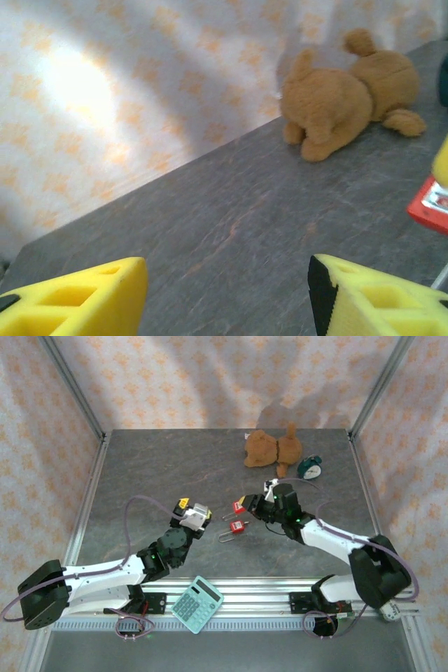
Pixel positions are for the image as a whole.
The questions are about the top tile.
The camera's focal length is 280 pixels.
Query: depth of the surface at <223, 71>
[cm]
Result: 58.5 cm
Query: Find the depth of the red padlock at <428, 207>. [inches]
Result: 6.6 in
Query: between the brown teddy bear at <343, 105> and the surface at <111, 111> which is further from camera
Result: the surface at <111, 111>
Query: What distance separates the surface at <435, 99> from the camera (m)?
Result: 0.475 m
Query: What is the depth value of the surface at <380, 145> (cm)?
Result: 43.1 cm
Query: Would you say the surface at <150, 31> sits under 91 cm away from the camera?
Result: yes
